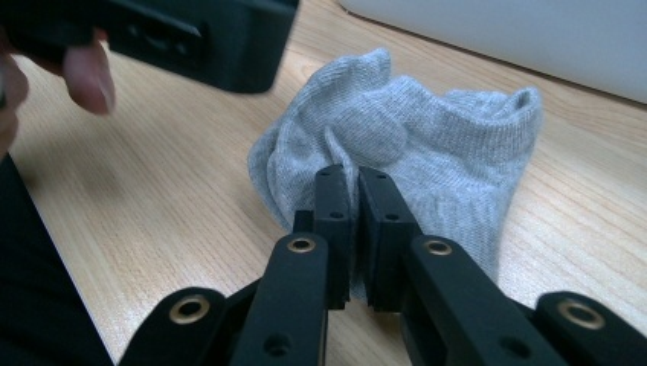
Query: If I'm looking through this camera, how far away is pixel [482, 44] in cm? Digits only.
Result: 16
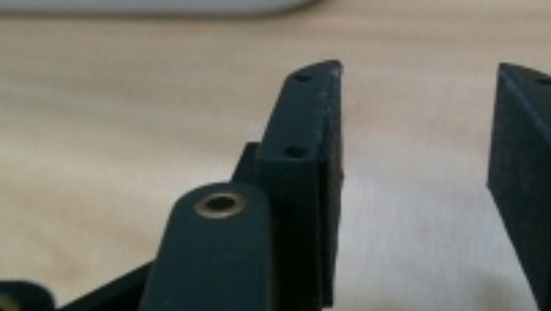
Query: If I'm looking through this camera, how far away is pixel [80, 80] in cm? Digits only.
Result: 19
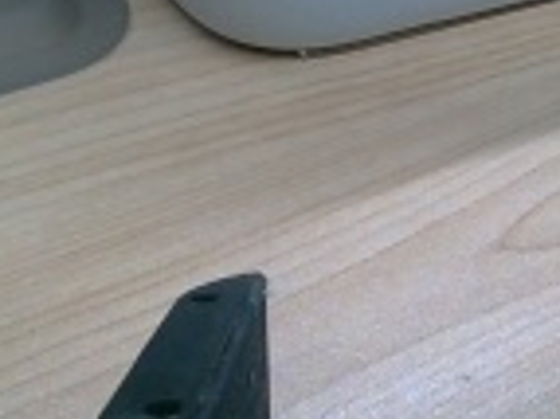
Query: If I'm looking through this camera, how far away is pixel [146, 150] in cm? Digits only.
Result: 18
